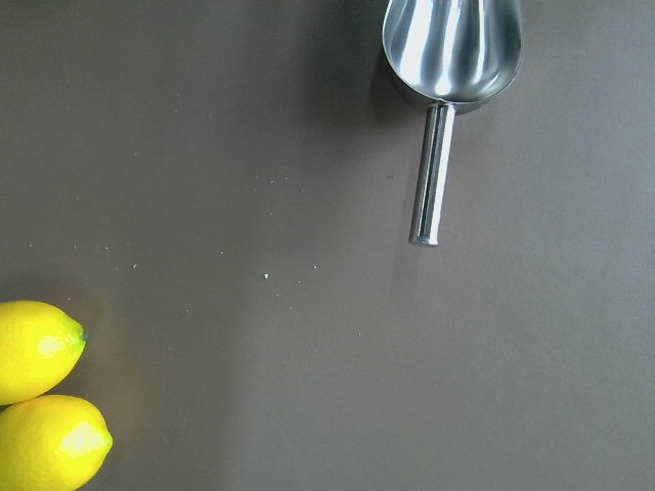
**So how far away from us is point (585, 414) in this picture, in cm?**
Somewhere near 36.8cm.

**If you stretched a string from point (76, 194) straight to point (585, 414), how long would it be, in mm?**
That's roughly 423mm.

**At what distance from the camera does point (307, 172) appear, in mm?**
Around 357mm.

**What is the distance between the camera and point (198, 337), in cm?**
Somewhere near 35.5cm.

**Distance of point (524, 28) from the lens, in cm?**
The depth is 36.3cm.

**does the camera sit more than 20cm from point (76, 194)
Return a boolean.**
true

